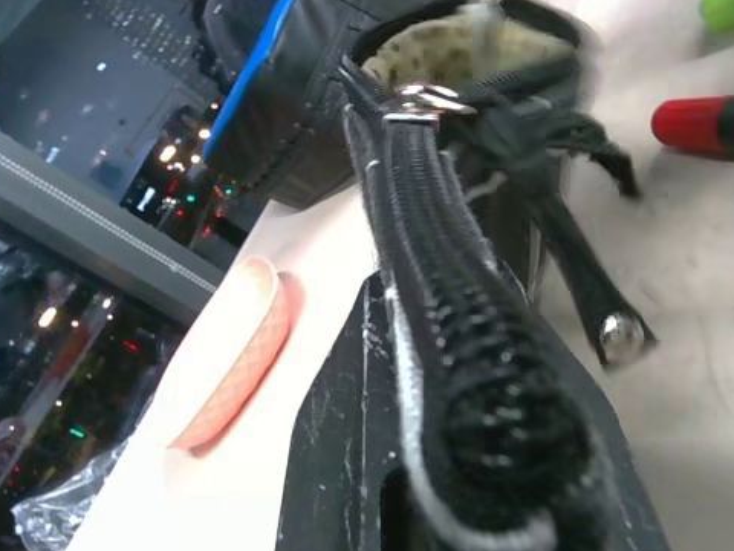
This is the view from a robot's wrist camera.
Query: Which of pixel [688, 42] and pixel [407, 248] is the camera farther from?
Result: pixel [688, 42]
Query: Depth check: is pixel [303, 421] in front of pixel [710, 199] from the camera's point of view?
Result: yes
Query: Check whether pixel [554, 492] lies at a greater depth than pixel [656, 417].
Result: no
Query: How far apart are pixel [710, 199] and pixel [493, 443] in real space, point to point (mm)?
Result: about 157 mm
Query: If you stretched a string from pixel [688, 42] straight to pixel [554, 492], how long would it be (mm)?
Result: about 234 mm
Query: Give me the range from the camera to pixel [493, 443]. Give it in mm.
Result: about 62 mm
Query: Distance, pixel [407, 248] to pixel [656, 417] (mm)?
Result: about 123 mm
